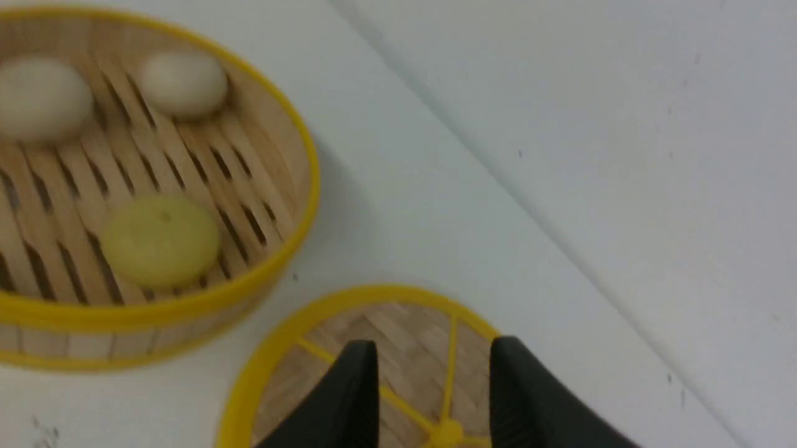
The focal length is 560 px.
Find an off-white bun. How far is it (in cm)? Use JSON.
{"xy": [45, 92], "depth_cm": 29.8}
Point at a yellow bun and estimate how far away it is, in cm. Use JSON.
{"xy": [162, 238], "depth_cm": 27.9}
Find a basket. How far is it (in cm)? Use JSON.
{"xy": [84, 322], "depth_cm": 23.7}
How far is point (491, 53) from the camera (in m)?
0.512
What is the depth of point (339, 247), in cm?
41.5
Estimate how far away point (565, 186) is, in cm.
51.3
